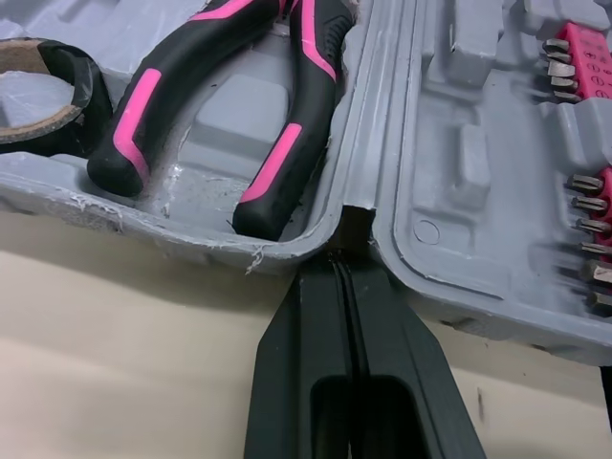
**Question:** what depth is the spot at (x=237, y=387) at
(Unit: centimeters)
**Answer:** 8.6

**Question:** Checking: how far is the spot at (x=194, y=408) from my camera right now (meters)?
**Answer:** 0.084

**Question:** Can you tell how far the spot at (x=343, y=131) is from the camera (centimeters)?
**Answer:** 10.6

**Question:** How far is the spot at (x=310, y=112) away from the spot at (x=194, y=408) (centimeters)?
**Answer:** 8.0

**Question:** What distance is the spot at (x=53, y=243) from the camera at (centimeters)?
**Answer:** 9.5

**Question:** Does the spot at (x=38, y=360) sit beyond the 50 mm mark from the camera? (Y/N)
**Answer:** Y

